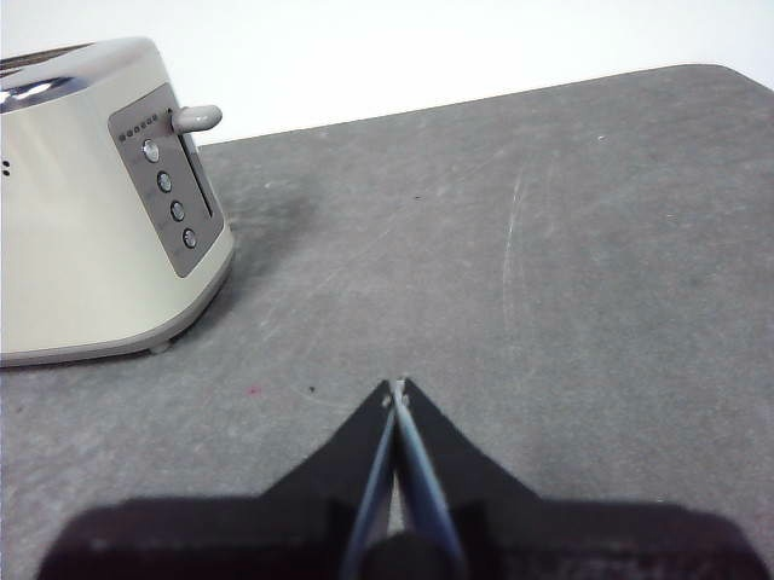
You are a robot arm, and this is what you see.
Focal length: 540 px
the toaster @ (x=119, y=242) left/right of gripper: left
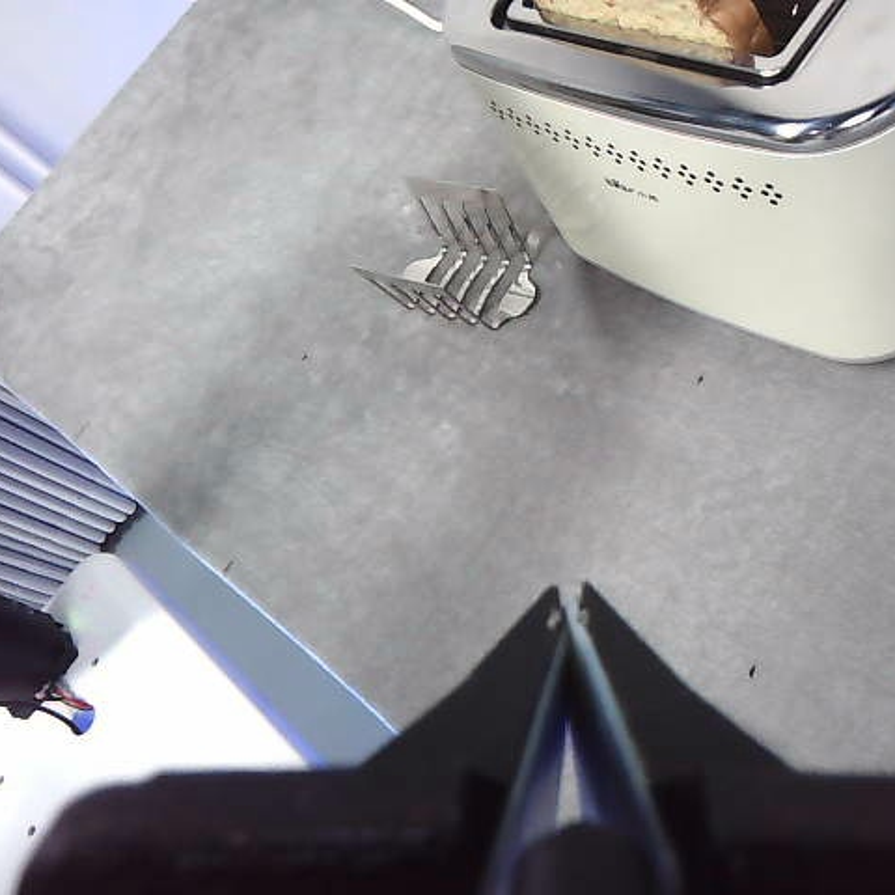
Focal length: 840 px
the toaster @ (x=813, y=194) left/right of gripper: right
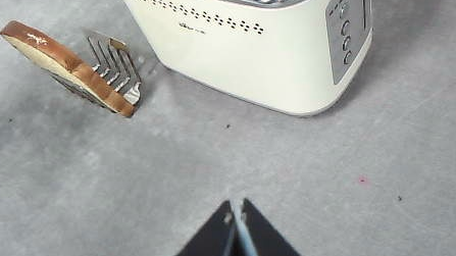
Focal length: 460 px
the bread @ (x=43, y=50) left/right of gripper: left
